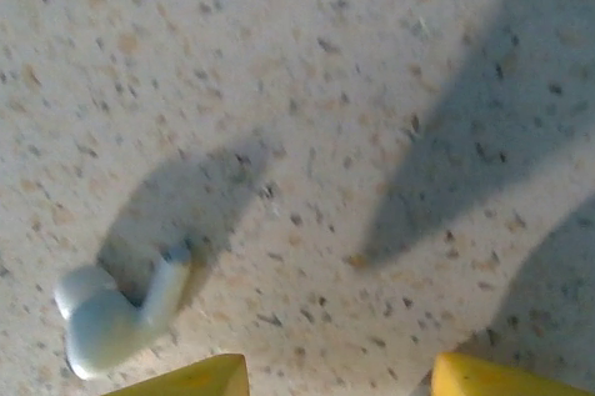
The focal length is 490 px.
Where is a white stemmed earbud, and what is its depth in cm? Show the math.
Pixel: (108, 329)
Edges: (67, 327), (179, 300)
Apparent span = sqrt((179 - 67)^2 + (327 - 300)^2) = 115 px
Real span: about 2.2 cm
Distance from the camera = focal length * real span / apparent span = 490 * 2.2 / 115 = 9.4 cm
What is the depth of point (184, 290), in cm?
10.5
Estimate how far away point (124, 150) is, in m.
0.101
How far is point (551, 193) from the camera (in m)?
0.086
